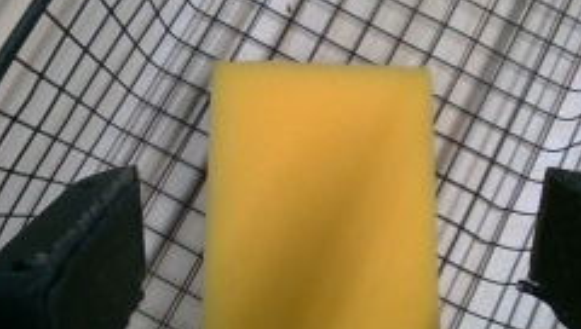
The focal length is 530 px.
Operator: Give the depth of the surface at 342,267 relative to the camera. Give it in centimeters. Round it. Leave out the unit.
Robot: 15
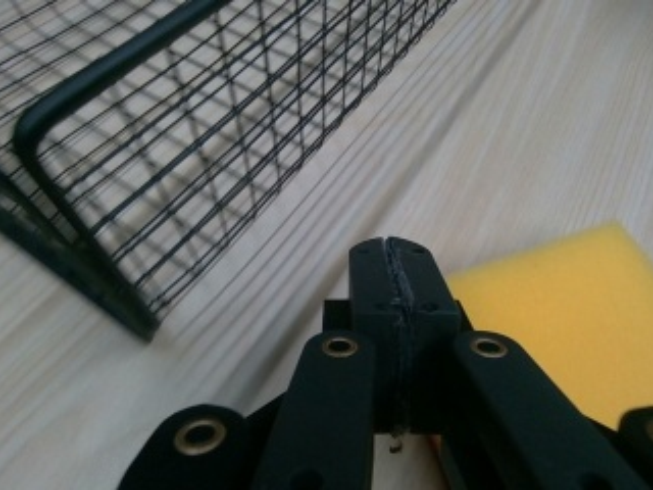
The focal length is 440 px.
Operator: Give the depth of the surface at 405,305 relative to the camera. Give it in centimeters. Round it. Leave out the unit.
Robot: 8
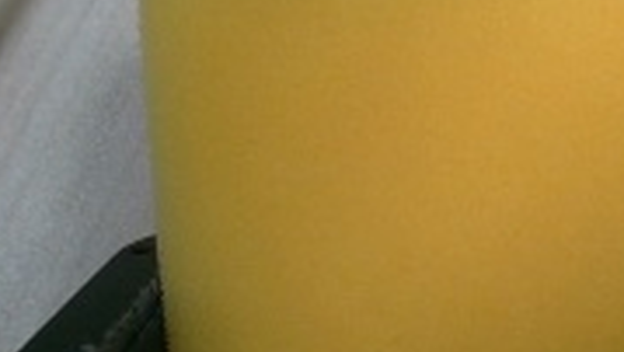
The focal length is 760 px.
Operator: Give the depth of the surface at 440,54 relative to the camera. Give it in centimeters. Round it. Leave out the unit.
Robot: 8
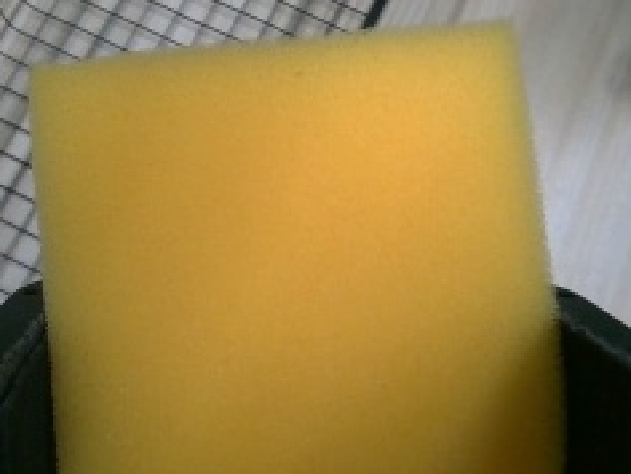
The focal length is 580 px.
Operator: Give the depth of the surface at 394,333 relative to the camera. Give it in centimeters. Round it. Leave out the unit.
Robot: 8
